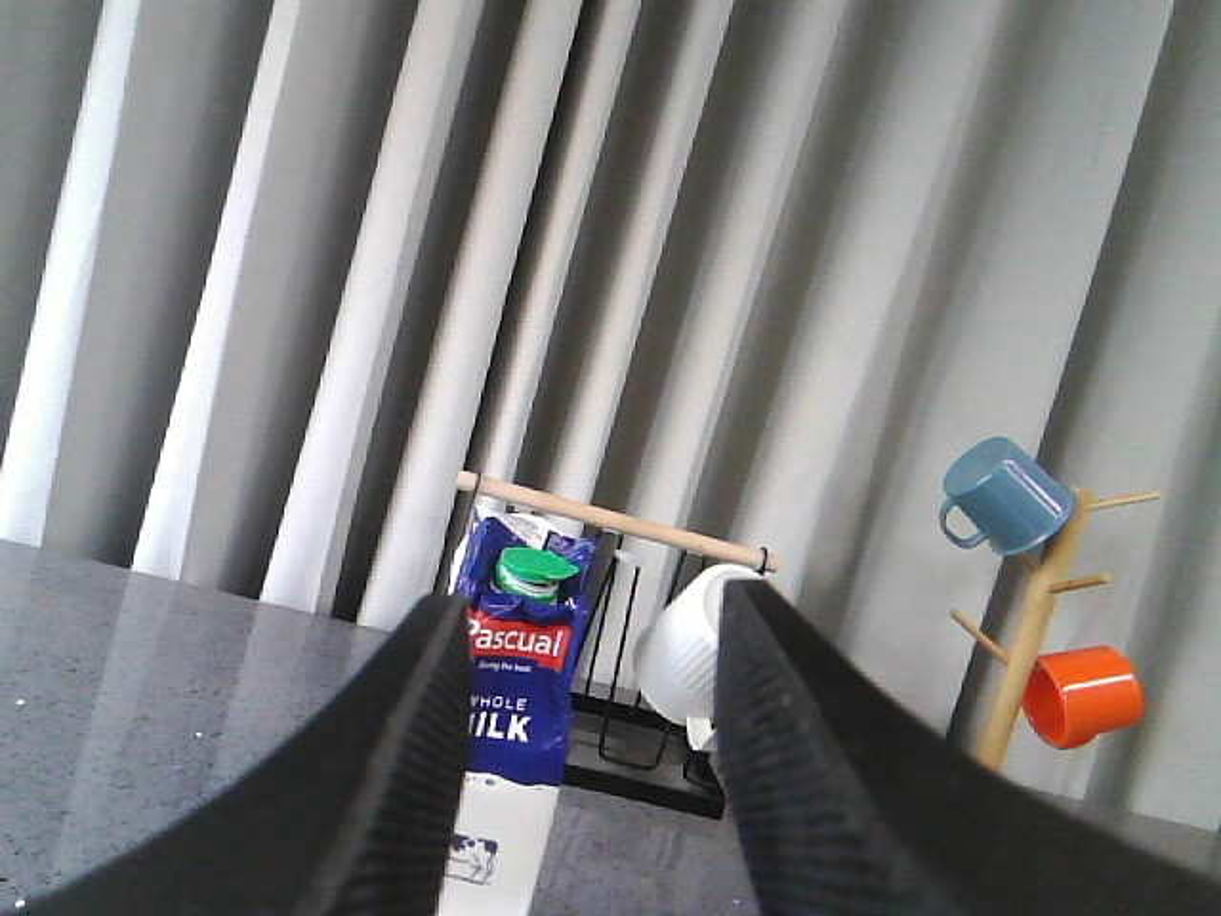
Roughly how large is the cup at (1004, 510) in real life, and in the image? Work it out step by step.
Actual size ~ 9.3 cm
Edges: (951, 465), (1041, 541)
Apparent size = sqrt((1041 - 951)**2 + (541 - 465)**2) = 118 px
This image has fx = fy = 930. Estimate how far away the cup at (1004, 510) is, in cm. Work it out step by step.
Distance from the camera = focal length * actual size / apparent size = 930 * 9.3 / 118 = 73.3 cm
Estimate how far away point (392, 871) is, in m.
0.079
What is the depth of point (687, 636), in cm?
62.2
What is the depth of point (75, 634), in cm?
64.1
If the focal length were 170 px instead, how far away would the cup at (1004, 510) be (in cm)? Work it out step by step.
Distance from the camera = focal length * actual size / apparent size = 170 * 9.3 / 118 = 13.4 cm
